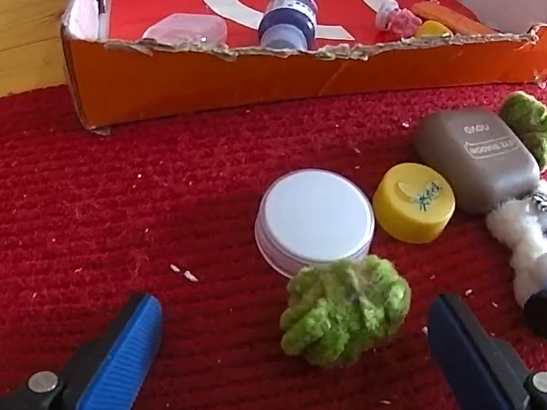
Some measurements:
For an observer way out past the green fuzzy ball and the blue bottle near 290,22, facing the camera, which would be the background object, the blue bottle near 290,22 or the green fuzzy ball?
The green fuzzy ball
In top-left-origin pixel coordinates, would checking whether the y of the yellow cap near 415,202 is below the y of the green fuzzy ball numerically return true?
Yes
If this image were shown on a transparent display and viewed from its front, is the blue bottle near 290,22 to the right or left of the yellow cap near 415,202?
Left
